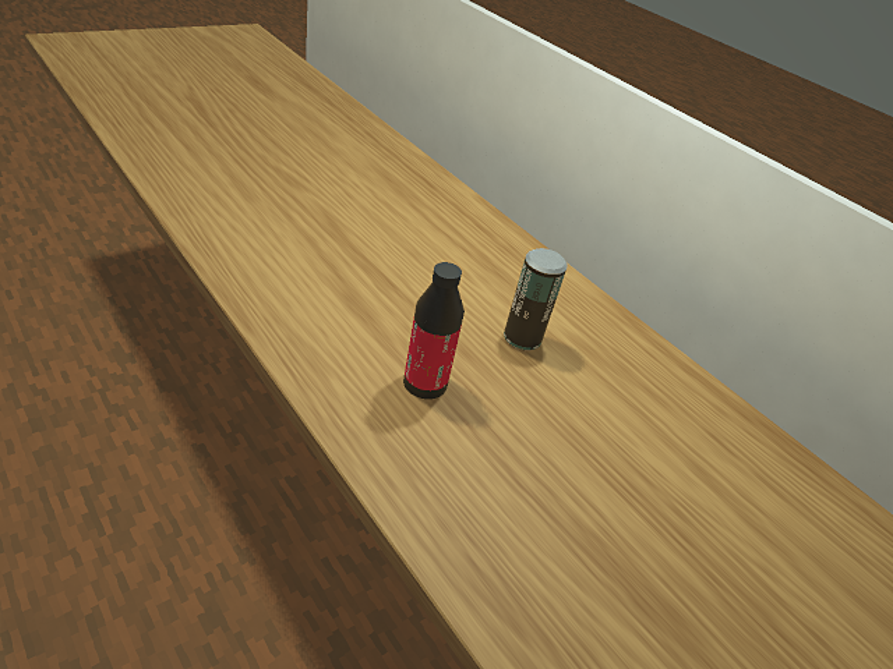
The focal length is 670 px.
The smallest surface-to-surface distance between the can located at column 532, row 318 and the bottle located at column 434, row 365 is 11.4 cm.
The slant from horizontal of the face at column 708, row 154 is 90°.
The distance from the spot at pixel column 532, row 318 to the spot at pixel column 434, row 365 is 16.4 cm.
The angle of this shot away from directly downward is 50°.
